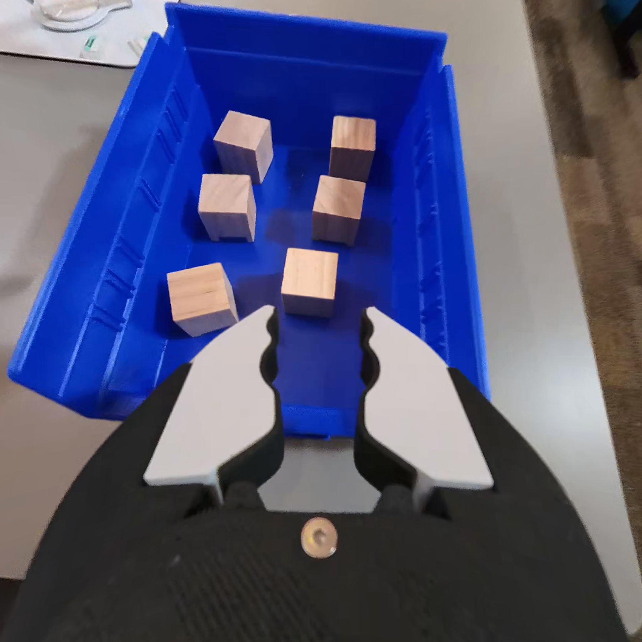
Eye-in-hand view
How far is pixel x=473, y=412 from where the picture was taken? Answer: 7.9 cm
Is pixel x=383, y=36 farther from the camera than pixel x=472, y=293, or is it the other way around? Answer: Pixel x=383, y=36
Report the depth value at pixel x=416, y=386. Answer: 8.7 cm
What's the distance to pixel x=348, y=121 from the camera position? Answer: 28.4 cm
